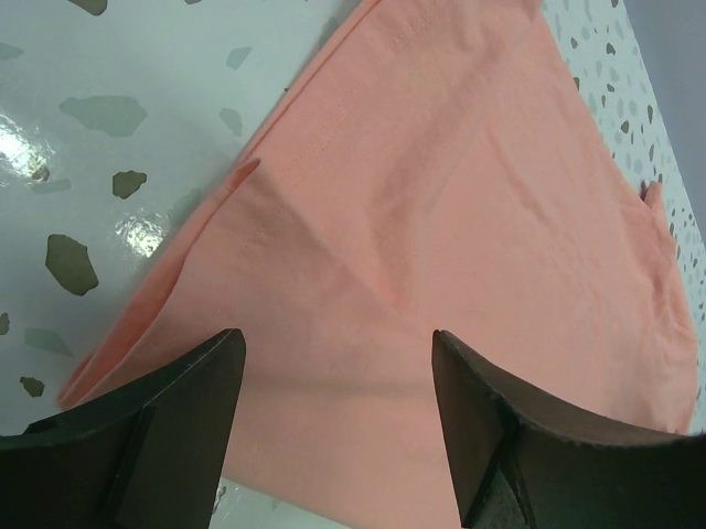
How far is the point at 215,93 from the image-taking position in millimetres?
168

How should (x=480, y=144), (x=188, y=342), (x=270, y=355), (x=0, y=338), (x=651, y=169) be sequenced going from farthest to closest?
(x=651, y=169), (x=480, y=144), (x=270, y=355), (x=188, y=342), (x=0, y=338)

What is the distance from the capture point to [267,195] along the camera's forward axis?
0.566 ft

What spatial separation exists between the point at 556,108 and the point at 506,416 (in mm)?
318

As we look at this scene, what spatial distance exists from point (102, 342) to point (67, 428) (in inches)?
3.49

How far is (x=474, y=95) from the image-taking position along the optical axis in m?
0.241

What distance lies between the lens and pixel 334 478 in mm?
207

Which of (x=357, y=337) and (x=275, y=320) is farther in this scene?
(x=357, y=337)

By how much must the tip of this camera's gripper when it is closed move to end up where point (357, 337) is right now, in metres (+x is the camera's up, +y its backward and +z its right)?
(-0.010, -0.064, 0.007)

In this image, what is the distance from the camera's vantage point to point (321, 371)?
201 mm

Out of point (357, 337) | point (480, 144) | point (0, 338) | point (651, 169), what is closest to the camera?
point (0, 338)

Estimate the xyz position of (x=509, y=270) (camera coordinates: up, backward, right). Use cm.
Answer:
(-0.2, -29.8, 10.3)

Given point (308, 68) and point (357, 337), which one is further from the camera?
point (357, 337)

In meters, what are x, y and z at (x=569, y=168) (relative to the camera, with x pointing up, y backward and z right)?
(0.081, -0.345, 0.170)

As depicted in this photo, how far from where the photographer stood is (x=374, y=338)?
21.9 centimetres

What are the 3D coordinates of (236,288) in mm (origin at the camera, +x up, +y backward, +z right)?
(-8, -173, -50)

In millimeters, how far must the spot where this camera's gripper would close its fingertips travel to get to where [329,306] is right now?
55

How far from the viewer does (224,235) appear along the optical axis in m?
0.167

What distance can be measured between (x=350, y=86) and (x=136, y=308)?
136 mm

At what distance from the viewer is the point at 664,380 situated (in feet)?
1.689

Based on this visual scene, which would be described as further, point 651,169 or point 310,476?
point 651,169

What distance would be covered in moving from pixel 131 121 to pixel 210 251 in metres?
0.053

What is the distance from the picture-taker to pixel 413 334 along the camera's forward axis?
0.237 metres

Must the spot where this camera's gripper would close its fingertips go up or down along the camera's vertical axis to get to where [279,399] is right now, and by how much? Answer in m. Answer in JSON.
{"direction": "down", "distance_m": 0.033}

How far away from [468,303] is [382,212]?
0.092 metres

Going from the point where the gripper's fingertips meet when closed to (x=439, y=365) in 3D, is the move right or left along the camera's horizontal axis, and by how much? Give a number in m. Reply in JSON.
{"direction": "right", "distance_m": 0.033}

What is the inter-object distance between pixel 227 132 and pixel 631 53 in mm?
430
